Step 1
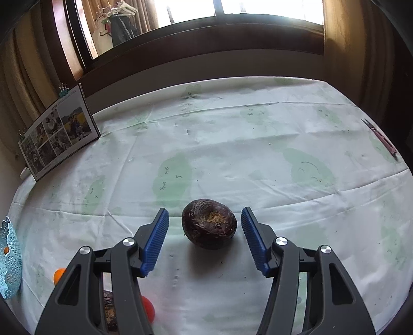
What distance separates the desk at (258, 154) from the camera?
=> 175 mm
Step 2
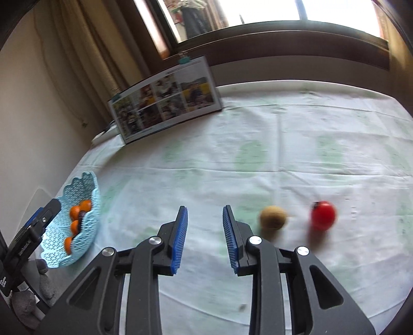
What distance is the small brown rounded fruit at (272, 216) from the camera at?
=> 133 mm
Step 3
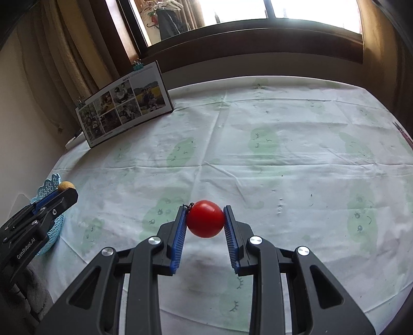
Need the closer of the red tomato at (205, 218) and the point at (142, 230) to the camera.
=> The red tomato at (205, 218)
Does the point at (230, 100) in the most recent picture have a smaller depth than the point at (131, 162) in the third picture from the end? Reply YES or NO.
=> NO
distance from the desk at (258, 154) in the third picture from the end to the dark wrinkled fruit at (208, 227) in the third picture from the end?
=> 107 mm
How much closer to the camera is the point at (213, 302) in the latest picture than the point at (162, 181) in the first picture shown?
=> 77 mm
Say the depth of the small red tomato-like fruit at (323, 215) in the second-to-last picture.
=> 111 mm
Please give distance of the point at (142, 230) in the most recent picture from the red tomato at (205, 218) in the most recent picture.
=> 99 mm
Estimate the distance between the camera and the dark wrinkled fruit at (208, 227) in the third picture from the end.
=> 106 mm
